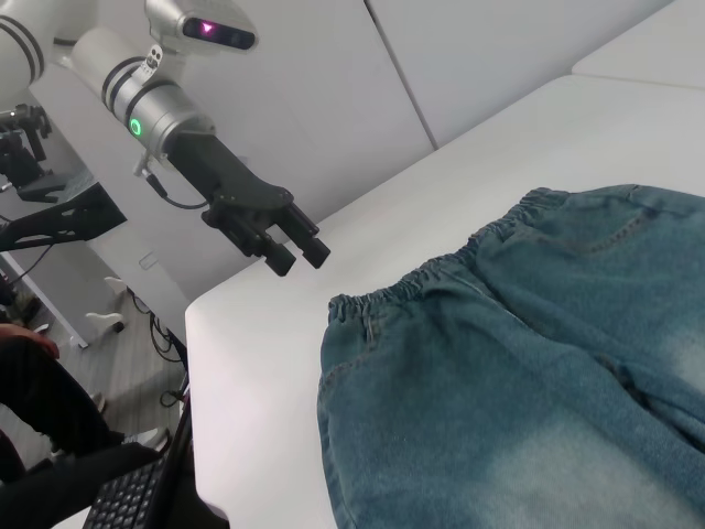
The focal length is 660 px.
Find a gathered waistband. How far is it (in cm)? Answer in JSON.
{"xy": [542, 198], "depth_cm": 61.0}
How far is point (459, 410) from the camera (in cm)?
44.7
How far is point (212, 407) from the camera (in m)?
0.63
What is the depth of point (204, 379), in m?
0.68
